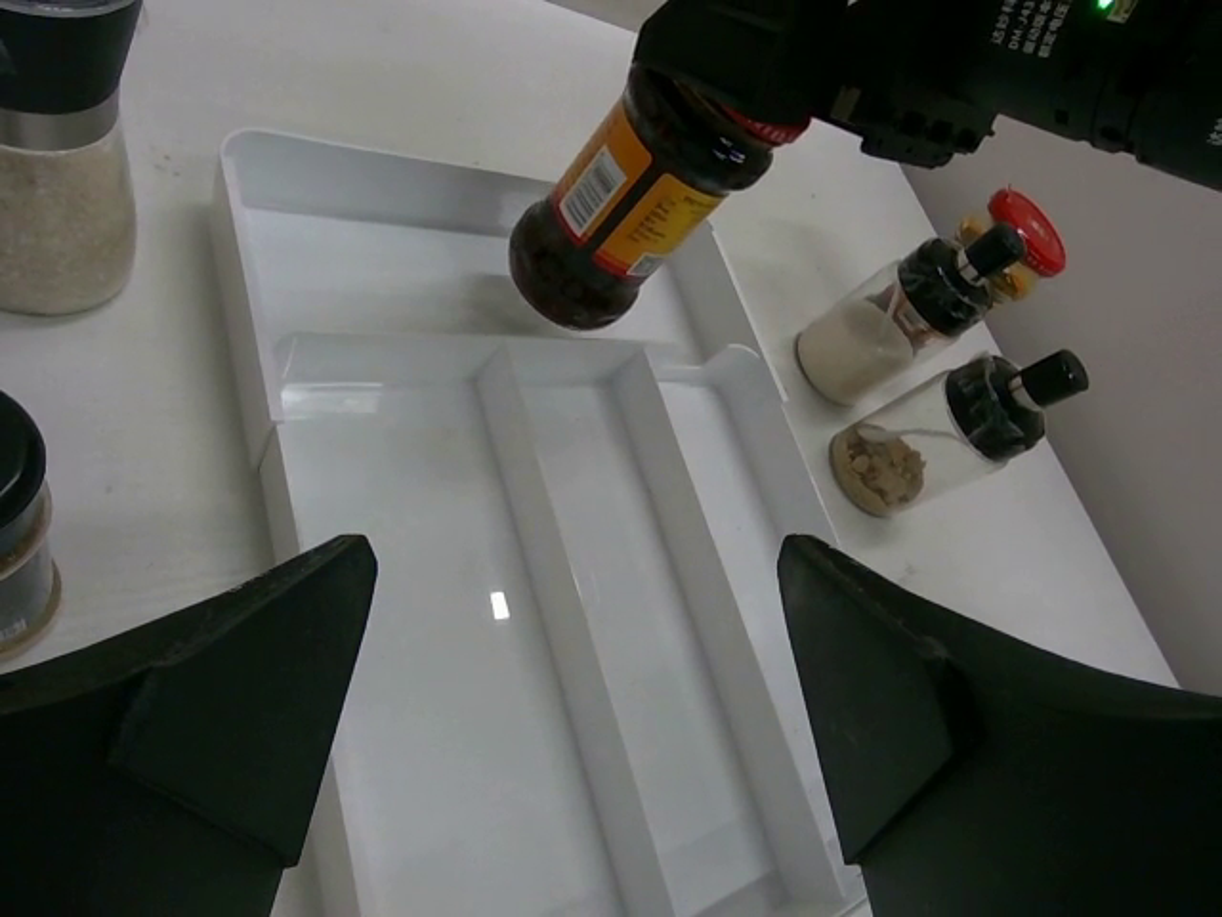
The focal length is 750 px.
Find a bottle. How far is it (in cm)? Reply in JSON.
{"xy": [673, 151], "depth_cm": 27.2}
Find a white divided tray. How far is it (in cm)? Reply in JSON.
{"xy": [575, 736], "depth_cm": 30.3}
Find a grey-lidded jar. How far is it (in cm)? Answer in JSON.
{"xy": [65, 176], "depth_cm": 22.7}
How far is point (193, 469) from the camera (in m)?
0.273
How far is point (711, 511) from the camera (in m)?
0.397
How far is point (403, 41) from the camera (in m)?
0.437
